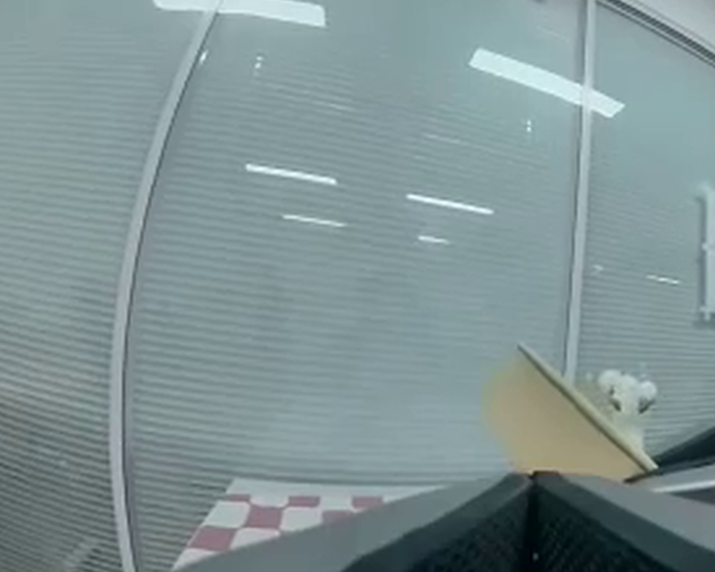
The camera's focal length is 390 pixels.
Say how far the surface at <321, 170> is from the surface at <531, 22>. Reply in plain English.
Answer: I get 80 centimetres.
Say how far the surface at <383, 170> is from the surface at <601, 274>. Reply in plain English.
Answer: About 66 centimetres.
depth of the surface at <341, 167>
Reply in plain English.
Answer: Roughly 96 centimetres.
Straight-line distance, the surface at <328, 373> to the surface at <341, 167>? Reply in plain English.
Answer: approx 48 centimetres
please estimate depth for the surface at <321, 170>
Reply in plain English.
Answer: Close to 96 centimetres.
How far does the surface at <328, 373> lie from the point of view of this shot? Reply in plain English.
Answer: Its depth is about 93 centimetres.
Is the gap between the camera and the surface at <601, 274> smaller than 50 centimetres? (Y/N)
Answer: N.
